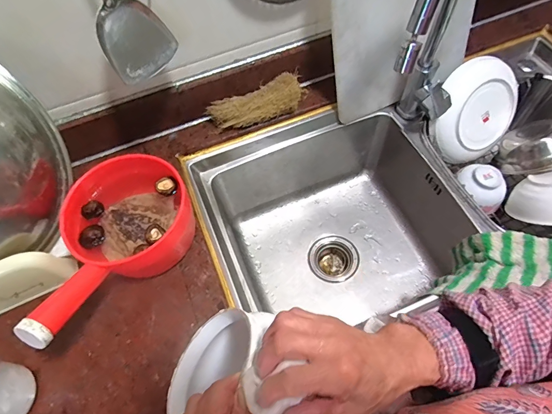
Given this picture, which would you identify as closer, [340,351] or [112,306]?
[340,351]

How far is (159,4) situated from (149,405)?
1.804ft

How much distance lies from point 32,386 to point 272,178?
21.23 inches

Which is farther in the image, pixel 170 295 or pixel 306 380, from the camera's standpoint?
pixel 170 295

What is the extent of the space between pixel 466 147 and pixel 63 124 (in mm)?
757

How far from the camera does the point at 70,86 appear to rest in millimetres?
552

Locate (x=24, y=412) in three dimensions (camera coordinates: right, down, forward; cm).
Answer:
(-32.8, 26.9, 43.3)

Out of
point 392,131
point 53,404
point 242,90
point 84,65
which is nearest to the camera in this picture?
point 53,404

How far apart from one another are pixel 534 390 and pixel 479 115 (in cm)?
60.5

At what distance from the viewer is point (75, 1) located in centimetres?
46.2

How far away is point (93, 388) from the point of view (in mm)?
450

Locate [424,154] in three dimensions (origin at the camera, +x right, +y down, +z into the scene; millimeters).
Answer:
(285, -98, 662)

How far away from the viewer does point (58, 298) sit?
39.1 cm

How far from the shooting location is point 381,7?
57.3 centimetres

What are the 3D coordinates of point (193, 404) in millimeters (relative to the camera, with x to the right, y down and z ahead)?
(-65, 157, 261)

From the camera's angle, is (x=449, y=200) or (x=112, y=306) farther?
(x=449, y=200)

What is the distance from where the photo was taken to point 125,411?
16.92 inches

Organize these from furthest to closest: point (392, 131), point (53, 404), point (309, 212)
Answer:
1. point (309, 212)
2. point (392, 131)
3. point (53, 404)

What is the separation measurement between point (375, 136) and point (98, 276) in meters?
0.605

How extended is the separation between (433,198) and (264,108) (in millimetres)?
371

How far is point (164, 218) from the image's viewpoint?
1.779ft

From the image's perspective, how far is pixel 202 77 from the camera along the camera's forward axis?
623mm

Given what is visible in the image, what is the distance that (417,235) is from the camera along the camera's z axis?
0.761m
